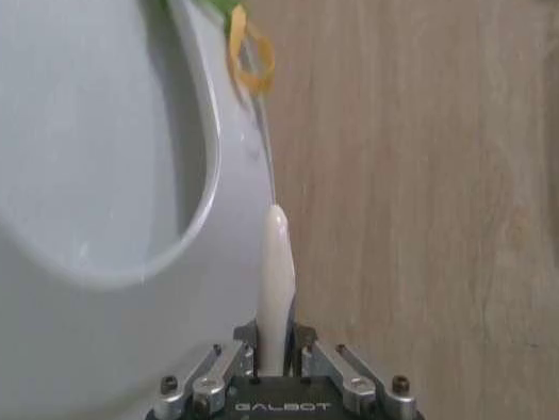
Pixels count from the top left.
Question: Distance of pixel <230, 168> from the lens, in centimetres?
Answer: 34 centimetres from the camera.

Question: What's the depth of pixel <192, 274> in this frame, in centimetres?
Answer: About 30 centimetres.

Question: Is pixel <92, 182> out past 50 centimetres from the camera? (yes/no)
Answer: No.

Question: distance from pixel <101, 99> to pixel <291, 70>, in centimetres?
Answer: Roughly 56 centimetres.

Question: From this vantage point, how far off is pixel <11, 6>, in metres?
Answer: Roughly 0.26 metres from the viewpoint.

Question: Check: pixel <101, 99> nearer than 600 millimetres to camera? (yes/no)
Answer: Yes.

